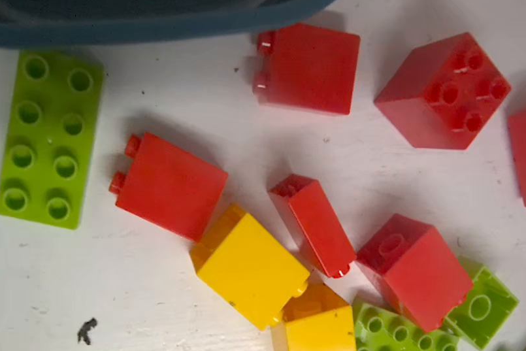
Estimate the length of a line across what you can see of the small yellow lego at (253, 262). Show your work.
Physical span ≈ 3.2 cm
Opposite edges: (223, 298), (275, 238)
Span in the image = √((275 − 223)² + (298 − 238)²) = 79 px
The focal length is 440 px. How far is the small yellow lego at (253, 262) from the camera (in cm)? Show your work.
Depth = focal length × physical span ÷ span in the image = 440 × 3.2 ÷ 79 = 17.8 cm
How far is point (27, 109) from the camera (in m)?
0.171
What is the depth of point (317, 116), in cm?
20.9
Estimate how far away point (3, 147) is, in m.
0.181
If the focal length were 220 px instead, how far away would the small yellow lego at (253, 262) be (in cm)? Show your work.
Depth = focal length × physical span ÷ span in the image = 220 × 3.2 ÷ 79 = 8.9 cm
